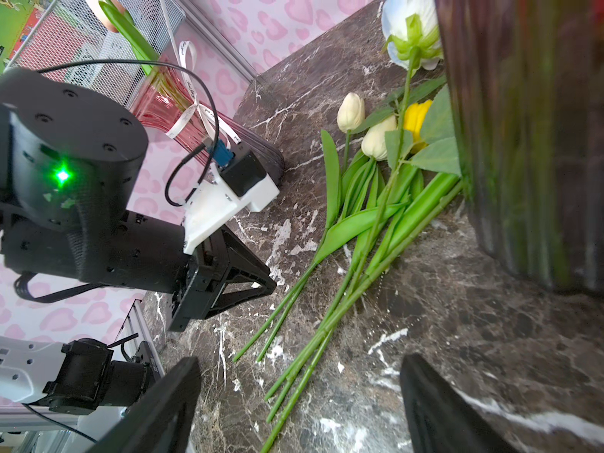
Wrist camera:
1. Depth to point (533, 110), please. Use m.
approx. 0.076 m
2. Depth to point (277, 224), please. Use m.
approx. 0.383 m
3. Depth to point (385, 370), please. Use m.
approx. 0.201 m
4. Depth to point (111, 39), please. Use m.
approx. 0.545 m
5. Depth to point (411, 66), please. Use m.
approx. 0.264 m
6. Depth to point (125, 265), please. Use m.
approx. 0.178 m
